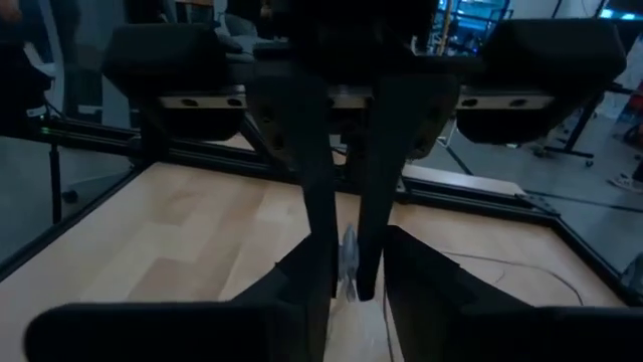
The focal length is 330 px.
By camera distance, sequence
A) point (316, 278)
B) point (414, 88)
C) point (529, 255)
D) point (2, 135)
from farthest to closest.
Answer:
point (2, 135), point (529, 255), point (414, 88), point (316, 278)

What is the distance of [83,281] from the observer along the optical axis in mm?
325

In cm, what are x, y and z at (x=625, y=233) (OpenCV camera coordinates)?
(222.7, 38.4, 240.5)

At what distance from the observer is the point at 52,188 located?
63.9 cm

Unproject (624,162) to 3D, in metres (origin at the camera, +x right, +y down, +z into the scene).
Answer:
(3.616, -0.236, 3.918)

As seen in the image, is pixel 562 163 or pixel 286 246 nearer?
pixel 286 246

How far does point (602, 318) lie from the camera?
1.40 inches

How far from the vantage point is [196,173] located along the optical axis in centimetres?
55.4

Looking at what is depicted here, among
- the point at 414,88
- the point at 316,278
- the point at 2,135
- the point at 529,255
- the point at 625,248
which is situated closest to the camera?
the point at 316,278

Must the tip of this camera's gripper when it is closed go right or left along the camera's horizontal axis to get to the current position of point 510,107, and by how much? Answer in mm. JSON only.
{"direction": "right", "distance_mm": 70}

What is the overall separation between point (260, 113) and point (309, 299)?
0.086 metres

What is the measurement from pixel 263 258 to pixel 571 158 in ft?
15.145

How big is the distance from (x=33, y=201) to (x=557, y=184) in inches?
151.72

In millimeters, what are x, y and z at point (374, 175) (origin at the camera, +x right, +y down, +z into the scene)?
(17, -2, 116)

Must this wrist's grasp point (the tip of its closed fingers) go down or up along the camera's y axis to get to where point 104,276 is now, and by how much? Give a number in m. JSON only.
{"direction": "down", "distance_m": 0.078}

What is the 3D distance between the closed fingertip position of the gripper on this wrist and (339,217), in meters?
0.398

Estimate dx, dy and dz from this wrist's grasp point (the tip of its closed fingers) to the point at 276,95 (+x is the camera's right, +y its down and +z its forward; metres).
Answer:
(-0.028, -0.050, 0.011)

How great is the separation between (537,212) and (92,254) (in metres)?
0.689

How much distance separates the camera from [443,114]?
5.09 inches

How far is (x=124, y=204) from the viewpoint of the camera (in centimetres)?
44.6

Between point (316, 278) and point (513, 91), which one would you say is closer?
point (316, 278)

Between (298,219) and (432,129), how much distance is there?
363mm

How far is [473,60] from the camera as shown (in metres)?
0.131

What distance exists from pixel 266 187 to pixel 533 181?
10.511ft

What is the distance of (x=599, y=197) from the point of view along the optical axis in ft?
9.623

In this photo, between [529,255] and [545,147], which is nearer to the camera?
[529,255]

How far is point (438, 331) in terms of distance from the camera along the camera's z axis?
0.065 metres
